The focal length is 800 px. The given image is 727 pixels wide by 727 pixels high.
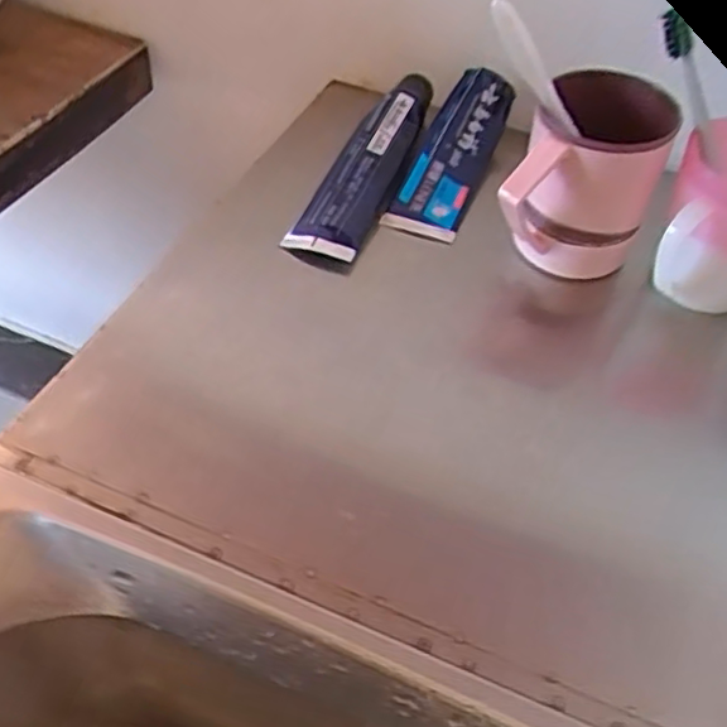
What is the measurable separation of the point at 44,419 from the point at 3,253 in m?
0.86

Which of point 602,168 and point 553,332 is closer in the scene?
point 602,168

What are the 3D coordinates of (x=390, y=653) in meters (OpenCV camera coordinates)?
(0.012, 0.127, 0.352)

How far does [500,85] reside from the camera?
1.956ft

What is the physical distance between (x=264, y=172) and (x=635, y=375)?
1.116 feet

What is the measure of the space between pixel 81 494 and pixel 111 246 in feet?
2.49

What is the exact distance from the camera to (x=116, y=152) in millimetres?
983

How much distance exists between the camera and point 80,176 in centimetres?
103.6

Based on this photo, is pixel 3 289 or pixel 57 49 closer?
pixel 57 49

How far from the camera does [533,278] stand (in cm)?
52.0

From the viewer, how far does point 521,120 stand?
61.4cm

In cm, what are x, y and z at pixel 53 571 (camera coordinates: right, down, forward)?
(-14.8, 9.9, 38.4)

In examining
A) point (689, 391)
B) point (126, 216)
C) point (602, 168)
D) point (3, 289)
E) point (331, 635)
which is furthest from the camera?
point (3, 289)

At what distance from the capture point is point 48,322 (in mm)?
1238

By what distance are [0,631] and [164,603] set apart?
0.267 feet

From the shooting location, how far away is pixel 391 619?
0.36 m

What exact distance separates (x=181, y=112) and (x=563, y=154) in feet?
1.95

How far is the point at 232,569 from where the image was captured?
0.38 metres

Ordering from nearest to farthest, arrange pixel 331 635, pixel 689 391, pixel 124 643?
pixel 331 635, pixel 124 643, pixel 689 391

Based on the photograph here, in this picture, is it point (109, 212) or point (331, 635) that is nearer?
point (331, 635)

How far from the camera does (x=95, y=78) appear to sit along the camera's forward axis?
2.337 feet

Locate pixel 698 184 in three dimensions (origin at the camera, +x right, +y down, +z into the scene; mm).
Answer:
(187, -99, 447)

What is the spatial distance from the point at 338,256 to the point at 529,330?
14.2 cm
